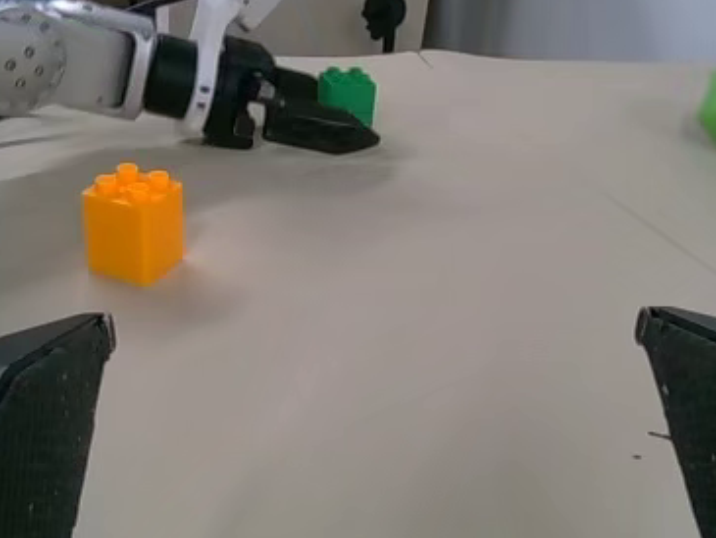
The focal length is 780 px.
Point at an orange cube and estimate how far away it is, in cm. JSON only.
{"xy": [134, 220], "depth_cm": 32.7}
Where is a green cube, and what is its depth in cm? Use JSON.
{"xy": [350, 97], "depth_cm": 52.3}
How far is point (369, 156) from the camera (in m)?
0.503
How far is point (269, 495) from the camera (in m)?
0.239
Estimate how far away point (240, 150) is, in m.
0.489
